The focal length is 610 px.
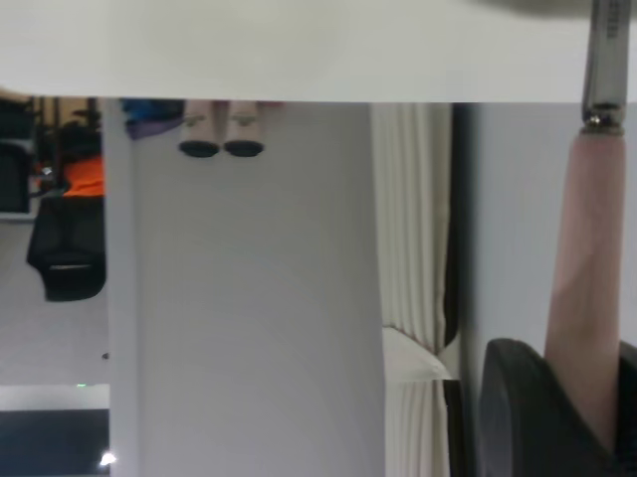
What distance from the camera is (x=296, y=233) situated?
5.039 feet

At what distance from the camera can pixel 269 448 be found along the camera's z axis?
1576mm

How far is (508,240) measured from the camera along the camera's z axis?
1.050 metres

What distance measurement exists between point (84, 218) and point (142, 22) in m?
3.218

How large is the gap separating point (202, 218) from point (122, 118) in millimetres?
305

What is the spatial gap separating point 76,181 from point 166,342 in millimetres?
1788

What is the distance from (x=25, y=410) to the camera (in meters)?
4.561

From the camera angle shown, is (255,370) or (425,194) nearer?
(425,194)

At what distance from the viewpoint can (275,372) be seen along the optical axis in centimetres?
156.5

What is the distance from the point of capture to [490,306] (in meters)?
1.175

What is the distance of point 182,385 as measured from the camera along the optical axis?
1558mm

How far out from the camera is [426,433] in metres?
1.421

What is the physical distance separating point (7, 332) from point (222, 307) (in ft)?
12.291

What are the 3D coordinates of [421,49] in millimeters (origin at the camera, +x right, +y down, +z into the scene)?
(68, -139, 431)

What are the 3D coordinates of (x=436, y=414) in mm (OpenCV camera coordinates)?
(256, 391, 1412)

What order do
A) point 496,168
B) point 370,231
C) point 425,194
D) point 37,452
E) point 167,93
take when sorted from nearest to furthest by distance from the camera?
point 167,93 < point 496,168 < point 425,194 < point 370,231 < point 37,452

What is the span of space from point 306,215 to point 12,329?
153.22 inches

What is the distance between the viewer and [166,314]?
1.546 m

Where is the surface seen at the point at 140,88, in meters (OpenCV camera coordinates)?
(-0.157, -0.134, 0.524)

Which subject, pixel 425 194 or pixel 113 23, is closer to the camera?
pixel 113 23

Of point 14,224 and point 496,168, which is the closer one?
point 496,168

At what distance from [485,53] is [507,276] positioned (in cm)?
69.1

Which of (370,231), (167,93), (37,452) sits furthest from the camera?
(37,452)
